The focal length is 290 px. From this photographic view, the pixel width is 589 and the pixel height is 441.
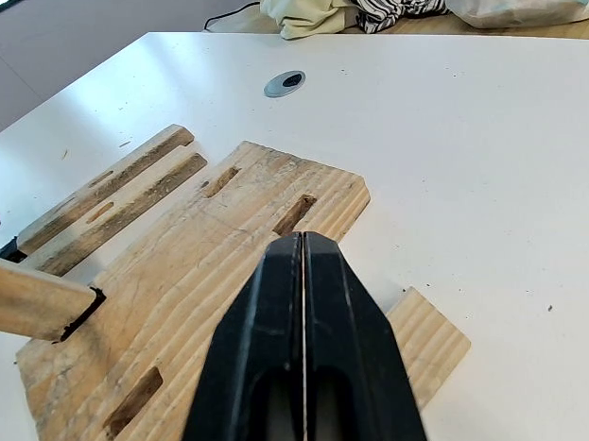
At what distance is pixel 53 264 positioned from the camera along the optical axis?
282 millimetres

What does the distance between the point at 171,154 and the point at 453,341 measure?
327 millimetres

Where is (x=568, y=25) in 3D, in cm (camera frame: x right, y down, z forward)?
(31.6, -22.5, 32.2)

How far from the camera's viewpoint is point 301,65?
1.396 ft

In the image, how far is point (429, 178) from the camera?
223 millimetres

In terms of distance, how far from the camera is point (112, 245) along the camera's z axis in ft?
0.967

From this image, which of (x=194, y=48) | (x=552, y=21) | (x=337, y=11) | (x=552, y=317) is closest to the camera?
(x=552, y=317)

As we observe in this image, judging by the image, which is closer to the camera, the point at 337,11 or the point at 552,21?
the point at 552,21

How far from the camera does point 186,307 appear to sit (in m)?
0.180

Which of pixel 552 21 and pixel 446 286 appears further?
pixel 552 21

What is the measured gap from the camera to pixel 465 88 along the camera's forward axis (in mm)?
278

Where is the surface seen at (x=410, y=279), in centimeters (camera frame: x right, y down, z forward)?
(7.2, 3.7, 17.7)

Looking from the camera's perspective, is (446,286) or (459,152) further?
(459,152)

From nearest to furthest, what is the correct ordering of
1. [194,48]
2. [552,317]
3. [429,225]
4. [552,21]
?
[552,317]
[429,225]
[552,21]
[194,48]

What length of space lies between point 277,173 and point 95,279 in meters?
0.166

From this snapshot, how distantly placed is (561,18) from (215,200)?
434 millimetres

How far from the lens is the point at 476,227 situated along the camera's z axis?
0.607 feet

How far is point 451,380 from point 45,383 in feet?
0.772

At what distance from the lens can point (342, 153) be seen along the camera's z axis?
27.3 cm

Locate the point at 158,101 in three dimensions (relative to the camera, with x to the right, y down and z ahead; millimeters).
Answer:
(-239, -209, 517)

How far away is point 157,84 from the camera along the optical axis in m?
0.578

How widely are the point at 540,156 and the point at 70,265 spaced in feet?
1.375

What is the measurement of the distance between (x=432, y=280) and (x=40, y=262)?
1.146ft
